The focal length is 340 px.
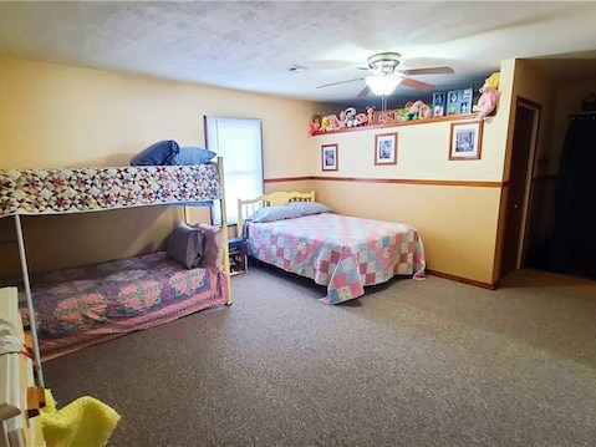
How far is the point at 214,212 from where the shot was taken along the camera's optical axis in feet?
13.7

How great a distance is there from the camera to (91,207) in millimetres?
2487

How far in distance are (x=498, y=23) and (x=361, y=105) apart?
310 cm

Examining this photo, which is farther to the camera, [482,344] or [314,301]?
[314,301]

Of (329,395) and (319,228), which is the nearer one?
(329,395)

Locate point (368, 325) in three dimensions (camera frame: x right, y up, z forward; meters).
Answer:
(0.60, -0.86, 2.84)

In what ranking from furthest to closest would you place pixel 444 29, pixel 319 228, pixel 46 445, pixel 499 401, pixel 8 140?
pixel 319 228 > pixel 8 140 > pixel 444 29 > pixel 499 401 > pixel 46 445

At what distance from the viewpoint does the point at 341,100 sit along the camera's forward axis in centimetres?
510

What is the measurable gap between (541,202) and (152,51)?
4.79 meters

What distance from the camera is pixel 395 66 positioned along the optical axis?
291 centimetres

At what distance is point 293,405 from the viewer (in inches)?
76.3

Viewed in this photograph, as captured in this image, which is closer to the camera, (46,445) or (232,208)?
(46,445)

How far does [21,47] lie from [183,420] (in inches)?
116

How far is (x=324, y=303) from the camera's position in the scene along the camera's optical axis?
130 inches

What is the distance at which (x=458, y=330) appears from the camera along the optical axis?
272 centimetres

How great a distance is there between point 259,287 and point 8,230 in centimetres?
235

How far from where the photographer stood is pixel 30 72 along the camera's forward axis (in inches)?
115

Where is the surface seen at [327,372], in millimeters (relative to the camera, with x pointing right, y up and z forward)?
(196, -985, 2223)

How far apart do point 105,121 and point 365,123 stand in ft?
9.99

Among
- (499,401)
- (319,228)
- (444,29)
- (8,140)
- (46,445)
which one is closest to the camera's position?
(46,445)

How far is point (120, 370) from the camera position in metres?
2.28

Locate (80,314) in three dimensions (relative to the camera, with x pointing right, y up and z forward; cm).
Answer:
(-163, -68, 251)

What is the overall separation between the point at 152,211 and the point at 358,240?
2.25 m
